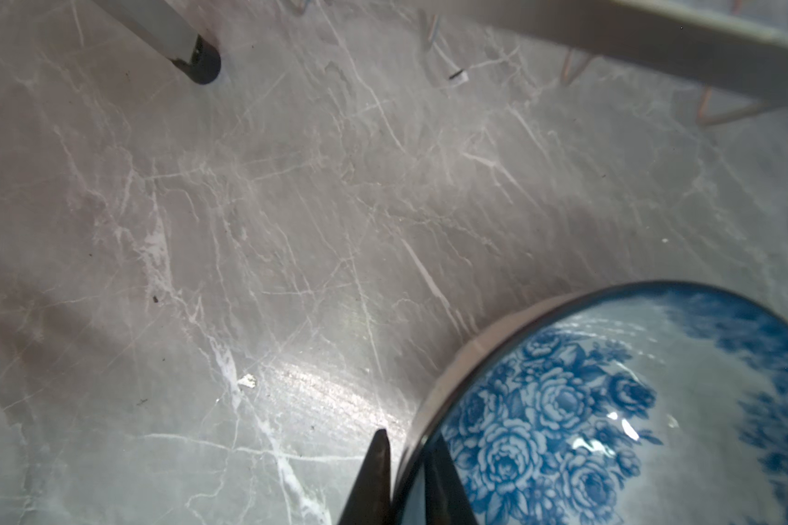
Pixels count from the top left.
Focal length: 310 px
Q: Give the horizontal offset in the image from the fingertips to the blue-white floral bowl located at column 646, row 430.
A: It comes to 3.5 in to the right.
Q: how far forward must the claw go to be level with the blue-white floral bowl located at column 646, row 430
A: Approximately 0.6 in.
